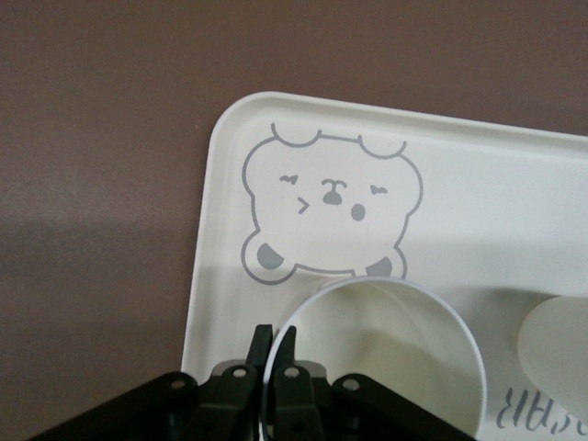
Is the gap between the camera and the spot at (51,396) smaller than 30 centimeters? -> Yes.
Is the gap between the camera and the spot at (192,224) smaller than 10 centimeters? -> No.
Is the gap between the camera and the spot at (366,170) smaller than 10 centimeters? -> No.
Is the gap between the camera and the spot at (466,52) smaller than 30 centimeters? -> Yes.
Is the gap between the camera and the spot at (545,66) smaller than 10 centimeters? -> No.
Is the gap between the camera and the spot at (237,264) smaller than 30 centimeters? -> Yes.
